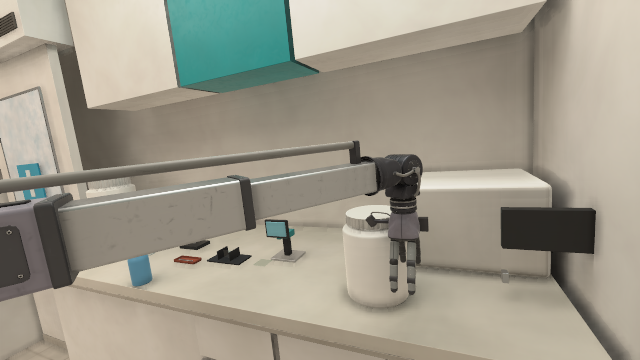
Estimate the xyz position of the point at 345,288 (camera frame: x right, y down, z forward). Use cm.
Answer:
(8.4, 35.6, 92.7)

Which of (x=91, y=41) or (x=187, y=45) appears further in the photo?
(x=91, y=41)

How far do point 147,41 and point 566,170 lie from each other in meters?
1.78

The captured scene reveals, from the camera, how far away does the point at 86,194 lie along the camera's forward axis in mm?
1610

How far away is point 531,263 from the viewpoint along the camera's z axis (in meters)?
0.87

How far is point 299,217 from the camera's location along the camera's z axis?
164.5 centimetres

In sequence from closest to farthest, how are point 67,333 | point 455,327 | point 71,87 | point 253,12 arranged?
point 455,327, point 253,12, point 67,333, point 71,87

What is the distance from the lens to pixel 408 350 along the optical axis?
667 mm

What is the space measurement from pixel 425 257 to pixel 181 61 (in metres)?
1.34

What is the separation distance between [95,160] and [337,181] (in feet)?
8.70

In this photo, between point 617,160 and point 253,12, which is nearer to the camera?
point 617,160

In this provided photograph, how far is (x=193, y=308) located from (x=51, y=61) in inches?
67.70

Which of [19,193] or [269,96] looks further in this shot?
[19,193]

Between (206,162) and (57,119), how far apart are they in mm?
1922

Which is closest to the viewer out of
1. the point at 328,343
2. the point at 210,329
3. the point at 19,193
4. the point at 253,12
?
the point at 328,343

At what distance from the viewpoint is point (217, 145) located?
1.80 m

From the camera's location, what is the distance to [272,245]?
1.39 meters

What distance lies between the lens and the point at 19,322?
2.18 metres

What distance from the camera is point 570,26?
0.78 meters

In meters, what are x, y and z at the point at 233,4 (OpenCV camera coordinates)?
(-0.353, -0.715, 1.151)

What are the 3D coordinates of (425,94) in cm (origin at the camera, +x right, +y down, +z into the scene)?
(47.4, -38.4, 126.8)

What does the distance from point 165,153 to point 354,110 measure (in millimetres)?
1409

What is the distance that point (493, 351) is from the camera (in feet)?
2.01
